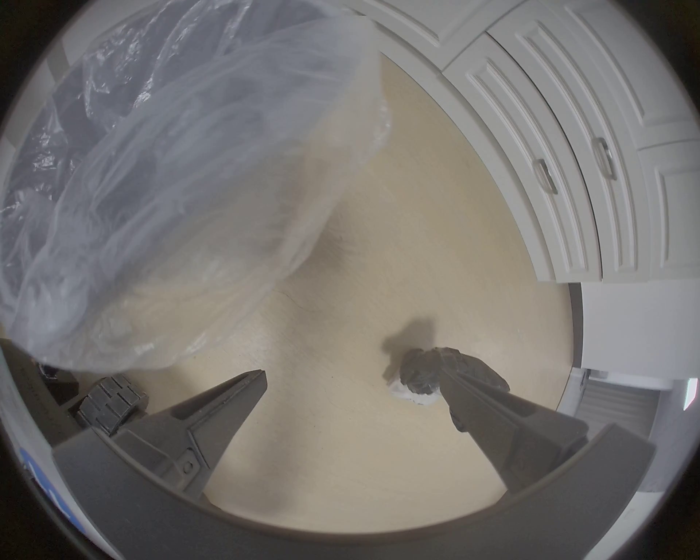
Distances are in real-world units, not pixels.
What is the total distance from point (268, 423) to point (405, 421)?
268 millimetres

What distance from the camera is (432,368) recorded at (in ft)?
0.769

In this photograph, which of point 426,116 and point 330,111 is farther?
point 426,116

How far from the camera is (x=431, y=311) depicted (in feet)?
1.147

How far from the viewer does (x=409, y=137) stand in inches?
13.98

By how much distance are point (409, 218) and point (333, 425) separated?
39.7 centimetres

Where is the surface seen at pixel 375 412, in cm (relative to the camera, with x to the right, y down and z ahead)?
(4.8, 24.1, 30.4)

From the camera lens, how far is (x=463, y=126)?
16.25 inches

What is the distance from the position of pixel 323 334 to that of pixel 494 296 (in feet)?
1.490

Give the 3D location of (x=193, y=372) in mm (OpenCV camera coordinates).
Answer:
(-227, 133, 209)

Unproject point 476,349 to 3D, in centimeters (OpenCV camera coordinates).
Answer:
(31.7, 16.9, 40.2)

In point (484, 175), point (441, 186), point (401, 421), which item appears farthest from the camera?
point (484, 175)

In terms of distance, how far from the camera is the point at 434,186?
0.368 meters

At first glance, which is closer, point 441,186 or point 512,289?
point 441,186

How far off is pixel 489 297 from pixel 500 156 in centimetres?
41.3

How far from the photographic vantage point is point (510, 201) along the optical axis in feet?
1.532

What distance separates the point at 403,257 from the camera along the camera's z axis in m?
0.331

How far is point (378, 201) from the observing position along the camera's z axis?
0.318 m

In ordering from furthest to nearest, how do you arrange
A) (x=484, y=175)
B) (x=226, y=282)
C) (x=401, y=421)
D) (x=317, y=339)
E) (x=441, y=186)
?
(x=484, y=175) → (x=441, y=186) → (x=401, y=421) → (x=317, y=339) → (x=226, y=282)

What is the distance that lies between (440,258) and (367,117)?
33.4 centimetres

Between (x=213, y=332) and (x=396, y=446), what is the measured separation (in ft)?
1.369

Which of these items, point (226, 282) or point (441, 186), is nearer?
point (226, 282)

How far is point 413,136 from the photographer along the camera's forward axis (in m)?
0.359
